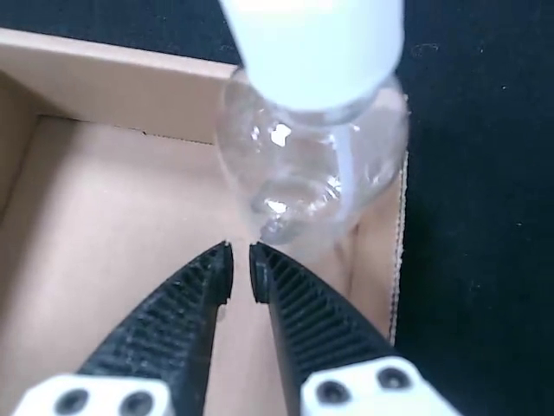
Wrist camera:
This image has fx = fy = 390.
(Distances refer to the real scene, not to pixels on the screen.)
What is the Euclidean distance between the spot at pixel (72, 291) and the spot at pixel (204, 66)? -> 4.2 inches.
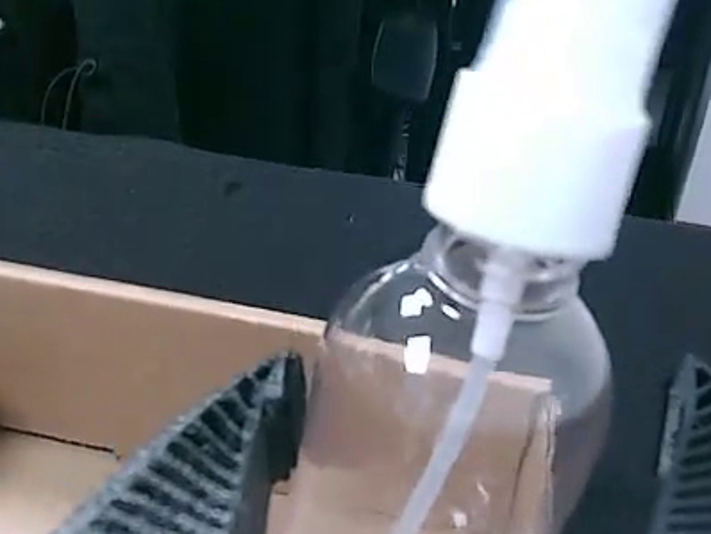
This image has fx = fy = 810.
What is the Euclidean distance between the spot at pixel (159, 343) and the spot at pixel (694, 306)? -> 6.5 inches.
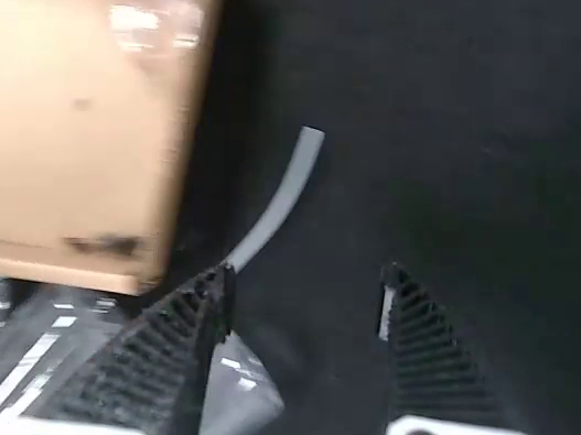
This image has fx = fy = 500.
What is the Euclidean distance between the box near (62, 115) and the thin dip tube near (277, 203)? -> 4.2 inches.
